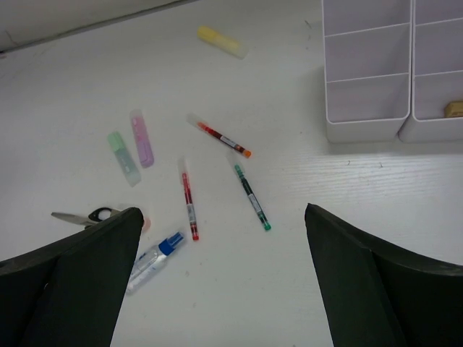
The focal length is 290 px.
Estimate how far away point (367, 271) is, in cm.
8.0
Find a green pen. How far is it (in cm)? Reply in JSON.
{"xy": [232, 157], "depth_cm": 46.6}
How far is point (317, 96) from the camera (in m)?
0.451
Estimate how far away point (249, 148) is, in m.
0.462
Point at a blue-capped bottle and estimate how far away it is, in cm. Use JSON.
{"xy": [152, 260], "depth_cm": 43.3}
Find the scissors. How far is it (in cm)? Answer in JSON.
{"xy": [82, 220], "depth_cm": 51.9}
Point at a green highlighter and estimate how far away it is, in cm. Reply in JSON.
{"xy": [131, 171], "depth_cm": 51.9}
